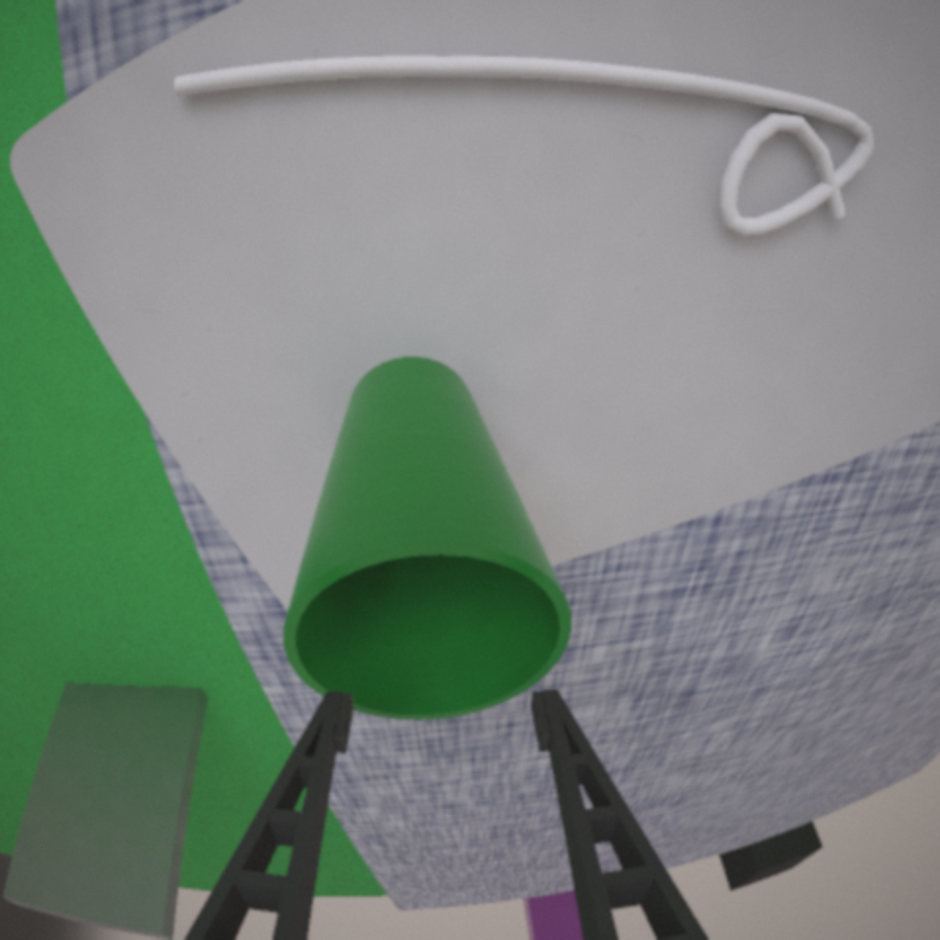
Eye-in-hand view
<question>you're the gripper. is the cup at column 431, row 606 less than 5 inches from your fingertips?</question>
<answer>yes</answer>
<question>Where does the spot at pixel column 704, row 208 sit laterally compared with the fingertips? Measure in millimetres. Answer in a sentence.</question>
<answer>The horizontal offset in the image from the tool tip to the spot at pixel column 704, row 208 is 94 millimetres right.</answer>
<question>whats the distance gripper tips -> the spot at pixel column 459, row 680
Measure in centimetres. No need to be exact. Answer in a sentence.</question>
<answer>The gap between the jaw tips and the spot at pixel column 459, row 680 is about 3 centimetres.</answer>
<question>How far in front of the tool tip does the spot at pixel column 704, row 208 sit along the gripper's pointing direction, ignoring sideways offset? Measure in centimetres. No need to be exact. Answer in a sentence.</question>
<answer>Measured along the approach axis, the fingertips are short of the spot at pixel column 704, row 208 by 10 centimetres.</answer>
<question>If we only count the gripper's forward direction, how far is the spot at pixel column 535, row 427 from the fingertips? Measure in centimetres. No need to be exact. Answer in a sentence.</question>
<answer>The along-axis distance from the fingertips to the spot at pixel column 535, row 427 works out to 12 centimetres.</answer>
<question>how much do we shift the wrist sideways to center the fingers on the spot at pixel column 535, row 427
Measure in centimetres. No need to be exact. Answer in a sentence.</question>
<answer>The arm's lateral step to align the jaws with the spot at pixel column 535, row 427 is 4 centimetres right.</answer>
